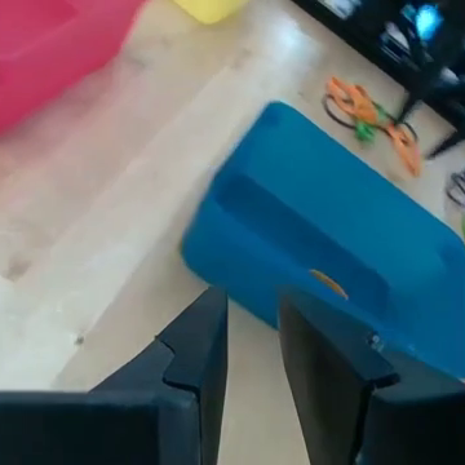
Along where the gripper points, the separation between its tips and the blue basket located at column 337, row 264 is 21.0 cm.
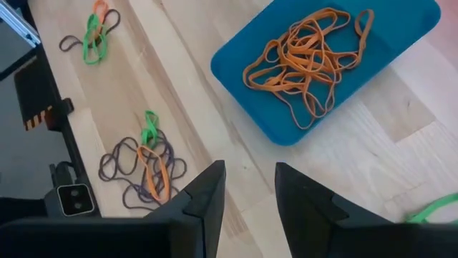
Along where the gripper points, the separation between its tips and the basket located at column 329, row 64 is 17.2 cm.
